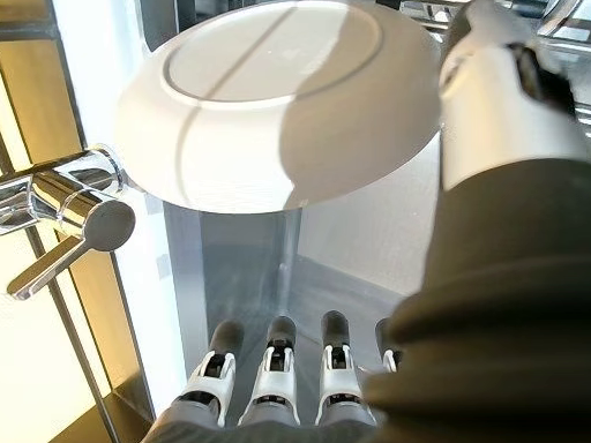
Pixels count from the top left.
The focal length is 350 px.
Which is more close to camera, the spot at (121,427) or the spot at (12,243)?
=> spot at (12,243)
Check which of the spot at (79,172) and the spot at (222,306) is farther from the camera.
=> spot at (222,306)
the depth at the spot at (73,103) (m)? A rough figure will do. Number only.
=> 0.34
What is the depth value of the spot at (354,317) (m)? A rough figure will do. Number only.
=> 0.58
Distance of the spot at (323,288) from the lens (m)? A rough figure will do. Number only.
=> 0.58
